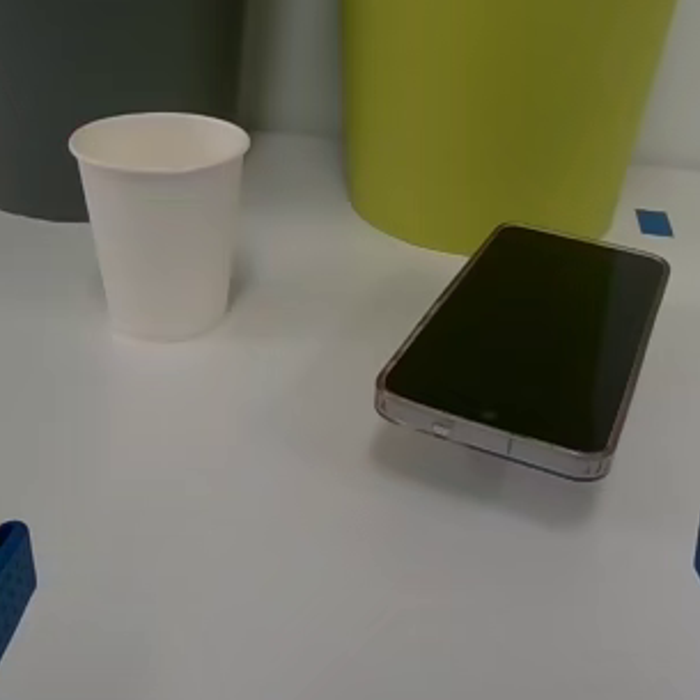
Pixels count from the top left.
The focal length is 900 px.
> If you read the photo like a line of English text, does the black smartphone come before or after the middle?
After.
> Would the NumPy slice img[:, img.shape[1] // 2:] include the black smartphone?
Yes.
